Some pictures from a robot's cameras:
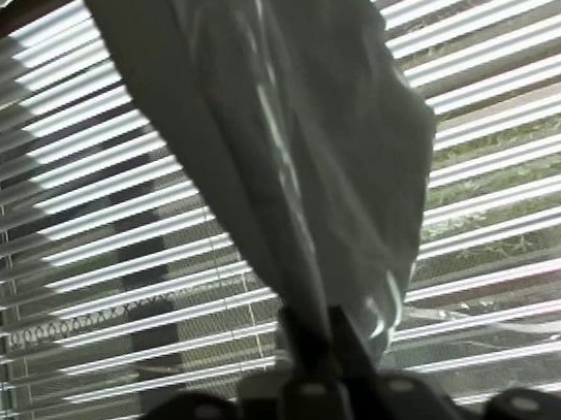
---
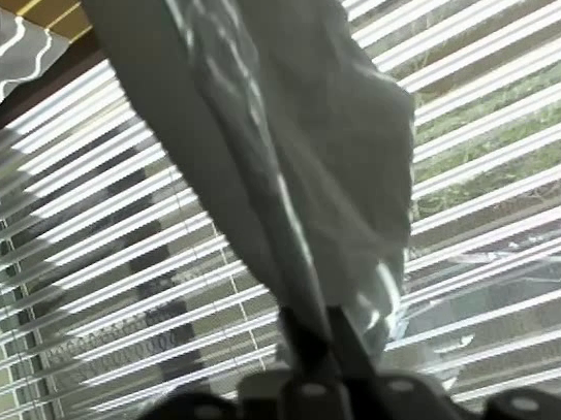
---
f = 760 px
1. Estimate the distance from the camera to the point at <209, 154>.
roughly 15 cm
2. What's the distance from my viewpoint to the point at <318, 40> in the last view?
roughly 17 cm
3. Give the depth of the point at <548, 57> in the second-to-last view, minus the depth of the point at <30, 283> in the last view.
-18 cm
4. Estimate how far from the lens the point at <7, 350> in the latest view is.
roughly 65 cm
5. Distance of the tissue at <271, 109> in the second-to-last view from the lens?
roughly 16 cm
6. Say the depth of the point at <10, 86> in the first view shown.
roughly 61 cm
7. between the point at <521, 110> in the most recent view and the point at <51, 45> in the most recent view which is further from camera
the point at <51, 45> in the most recent view
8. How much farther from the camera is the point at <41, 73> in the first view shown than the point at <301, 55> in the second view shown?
43 cm
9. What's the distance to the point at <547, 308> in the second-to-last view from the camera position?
roughly 45 cm
